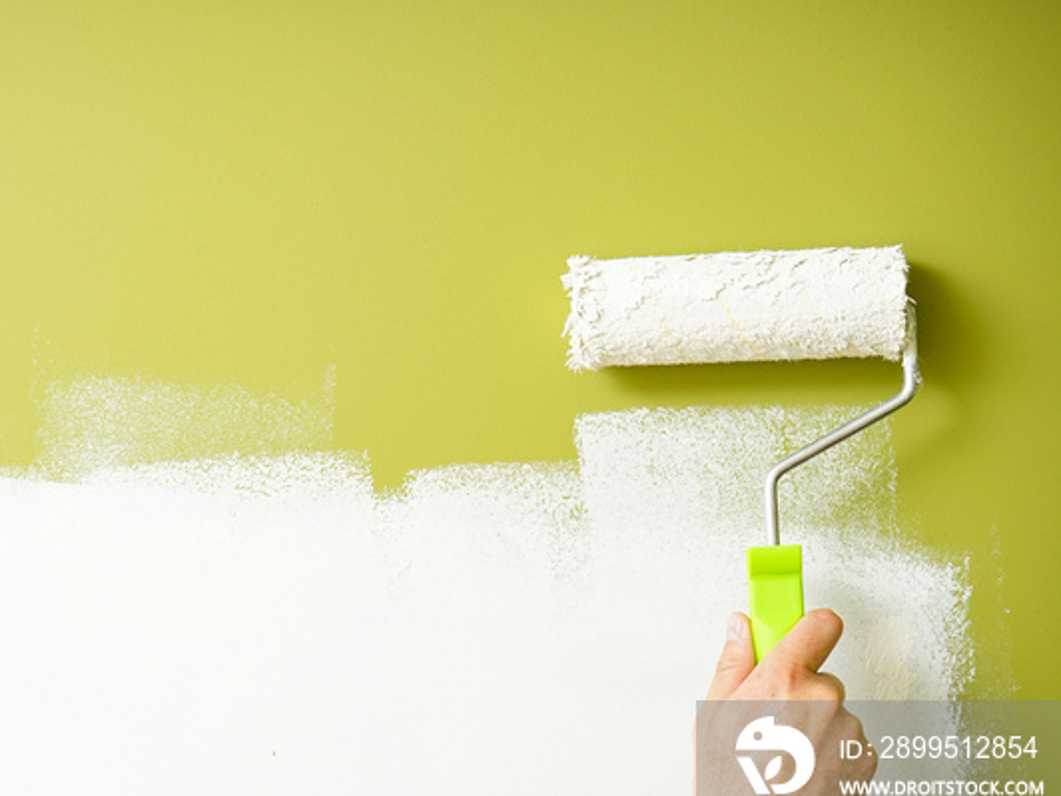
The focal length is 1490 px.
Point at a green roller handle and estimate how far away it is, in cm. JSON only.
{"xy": [774, 593], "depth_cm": 83.8}
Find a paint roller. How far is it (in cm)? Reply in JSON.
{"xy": [750, 334], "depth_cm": 85.2}
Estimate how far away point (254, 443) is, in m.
0.929
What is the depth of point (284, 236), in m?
0.933
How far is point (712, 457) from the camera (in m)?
0.898
